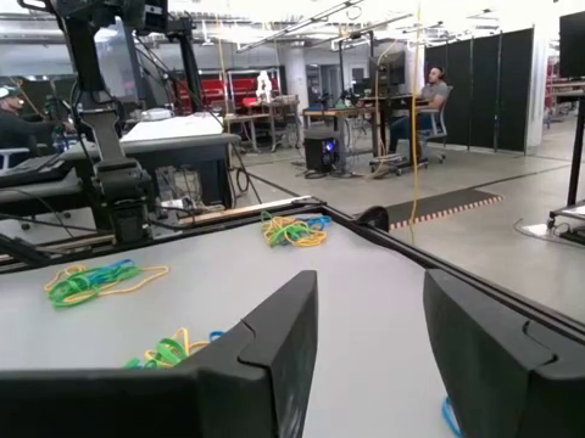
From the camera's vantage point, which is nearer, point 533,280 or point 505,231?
point 533,280

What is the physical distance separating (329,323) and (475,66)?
5121mm

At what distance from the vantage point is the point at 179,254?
0.68 meters

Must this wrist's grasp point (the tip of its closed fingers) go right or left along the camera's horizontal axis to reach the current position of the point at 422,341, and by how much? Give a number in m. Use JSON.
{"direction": "right", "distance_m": 0.104}

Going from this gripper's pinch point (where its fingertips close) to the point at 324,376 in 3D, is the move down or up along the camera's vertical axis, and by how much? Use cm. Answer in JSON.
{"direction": "down", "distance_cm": 12.0}

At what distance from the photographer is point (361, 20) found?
4.83 metres

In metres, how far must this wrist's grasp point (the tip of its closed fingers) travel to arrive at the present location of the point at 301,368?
0.04

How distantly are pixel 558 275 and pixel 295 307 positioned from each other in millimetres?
2382

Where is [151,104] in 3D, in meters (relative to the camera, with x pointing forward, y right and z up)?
(1.820, -0.612, 0.507)

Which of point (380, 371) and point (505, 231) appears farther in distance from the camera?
point (505, 231)

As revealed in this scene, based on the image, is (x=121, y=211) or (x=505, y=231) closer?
(x=121, y=211)

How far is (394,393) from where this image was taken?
1.023ft

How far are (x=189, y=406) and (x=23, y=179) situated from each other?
3.991 ft

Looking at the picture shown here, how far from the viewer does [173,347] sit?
1.309 feet

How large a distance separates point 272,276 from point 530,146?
507.0 cm

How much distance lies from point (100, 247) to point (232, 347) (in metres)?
0.73

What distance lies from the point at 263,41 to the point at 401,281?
500.0 centimetres

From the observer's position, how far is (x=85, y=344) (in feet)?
1.48

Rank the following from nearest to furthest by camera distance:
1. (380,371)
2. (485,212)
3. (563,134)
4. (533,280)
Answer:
1. (380,371)
2. (533,280)
3. (485,212)
4. (563,134)

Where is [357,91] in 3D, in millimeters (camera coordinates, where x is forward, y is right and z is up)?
(4594, 772, 1489)

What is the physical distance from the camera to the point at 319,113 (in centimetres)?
461.9

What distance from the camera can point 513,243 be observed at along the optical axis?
241.7 cm

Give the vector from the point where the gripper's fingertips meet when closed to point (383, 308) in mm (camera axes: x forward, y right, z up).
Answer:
(332, 81, -82)

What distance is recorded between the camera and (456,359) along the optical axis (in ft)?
0.26

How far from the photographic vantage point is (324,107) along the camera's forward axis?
4.85 m

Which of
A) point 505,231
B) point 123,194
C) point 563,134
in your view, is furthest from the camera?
point 563,134

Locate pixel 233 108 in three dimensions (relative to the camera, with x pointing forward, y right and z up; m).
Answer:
(5.036, -0.715, 1.368)
